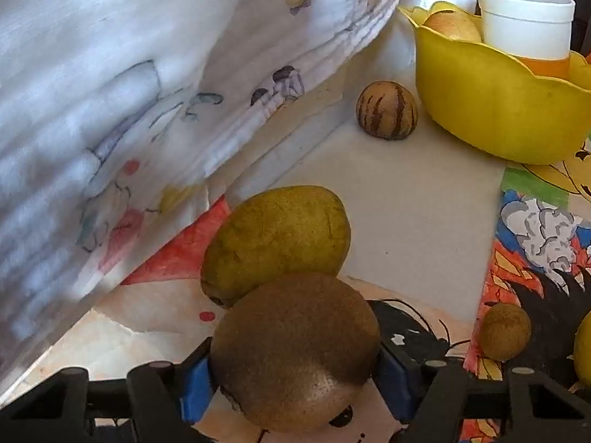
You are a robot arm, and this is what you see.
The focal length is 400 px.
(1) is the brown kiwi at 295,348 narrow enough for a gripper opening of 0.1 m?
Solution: yes
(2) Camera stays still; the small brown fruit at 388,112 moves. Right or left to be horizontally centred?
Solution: left
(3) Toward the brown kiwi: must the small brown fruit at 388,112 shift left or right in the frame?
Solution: left
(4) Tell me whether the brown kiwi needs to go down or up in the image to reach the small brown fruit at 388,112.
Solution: up
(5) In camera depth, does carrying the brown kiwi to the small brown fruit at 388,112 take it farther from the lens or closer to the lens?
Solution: farther
